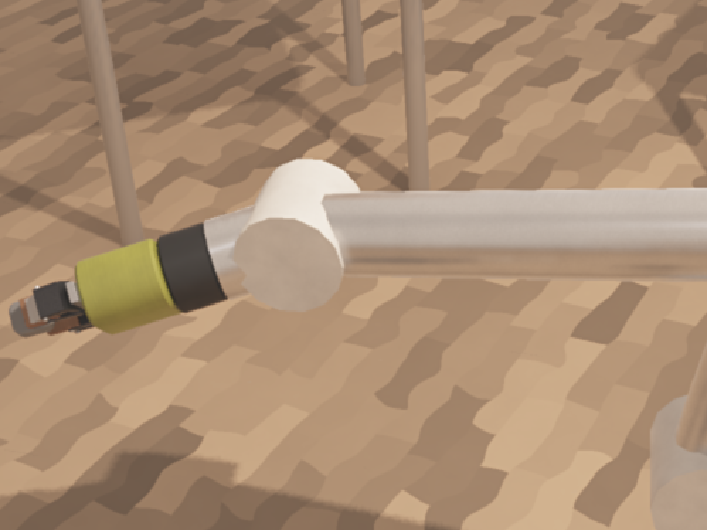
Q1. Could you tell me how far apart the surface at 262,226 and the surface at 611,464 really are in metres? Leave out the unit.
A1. 0.48

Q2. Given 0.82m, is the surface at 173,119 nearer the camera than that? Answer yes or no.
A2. no

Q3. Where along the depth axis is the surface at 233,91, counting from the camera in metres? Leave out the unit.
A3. 2.08

